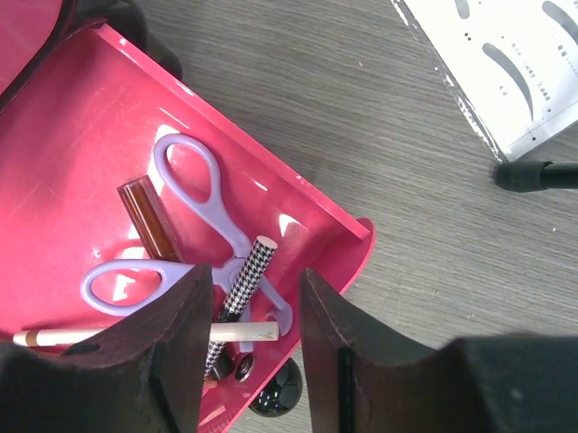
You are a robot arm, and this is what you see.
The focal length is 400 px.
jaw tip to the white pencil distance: 32 mm
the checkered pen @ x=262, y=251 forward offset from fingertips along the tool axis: 19 mm
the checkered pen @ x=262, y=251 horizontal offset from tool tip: right 3 mm
